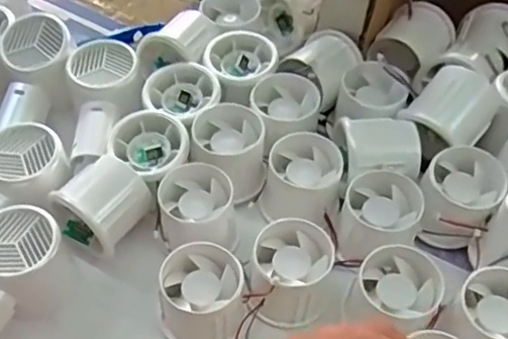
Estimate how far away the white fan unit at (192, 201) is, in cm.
42.2
